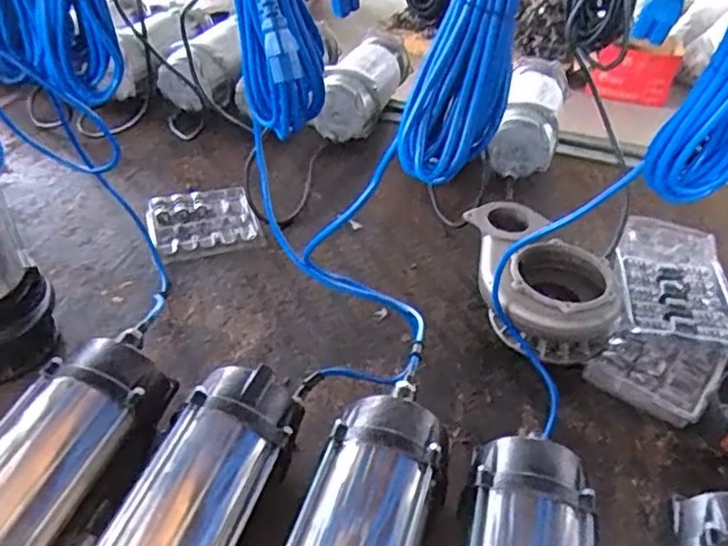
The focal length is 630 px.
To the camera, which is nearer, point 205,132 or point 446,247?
point 446,247

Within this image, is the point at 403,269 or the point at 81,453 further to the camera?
the point at 403,269

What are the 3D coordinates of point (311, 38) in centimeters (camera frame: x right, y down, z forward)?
(-4.9, -21.9, 58.6)

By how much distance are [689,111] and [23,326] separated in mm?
737

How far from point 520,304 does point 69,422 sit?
1.736 feet

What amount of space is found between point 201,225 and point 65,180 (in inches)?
12.31

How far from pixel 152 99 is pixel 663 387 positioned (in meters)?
1.081

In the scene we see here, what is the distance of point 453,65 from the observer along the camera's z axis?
0.498 m

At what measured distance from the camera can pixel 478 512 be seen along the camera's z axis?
559 millimetres

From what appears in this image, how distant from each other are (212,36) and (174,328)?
0.744 m

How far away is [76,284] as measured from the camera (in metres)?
0.926

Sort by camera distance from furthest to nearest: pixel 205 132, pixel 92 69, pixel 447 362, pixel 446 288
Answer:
pixel 205 132 > pixel 446 288 > pixel 447 362 > pixel 92 69

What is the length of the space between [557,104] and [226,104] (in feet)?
2.139

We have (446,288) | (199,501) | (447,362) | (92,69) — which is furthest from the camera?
(446,288)

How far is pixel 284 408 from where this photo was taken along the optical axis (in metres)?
0.651

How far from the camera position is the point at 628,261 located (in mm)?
922

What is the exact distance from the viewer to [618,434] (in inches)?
29.93

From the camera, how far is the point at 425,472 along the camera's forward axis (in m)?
0.572

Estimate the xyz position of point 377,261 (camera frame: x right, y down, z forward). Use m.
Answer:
(0.021, -0.018, 0.991)

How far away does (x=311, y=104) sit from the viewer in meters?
0.642

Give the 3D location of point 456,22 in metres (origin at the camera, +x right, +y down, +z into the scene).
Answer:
(0.072, -0.193, 0.483)

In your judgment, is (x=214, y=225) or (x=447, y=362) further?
(x=214, y=225)

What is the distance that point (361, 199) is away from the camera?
60.7cm
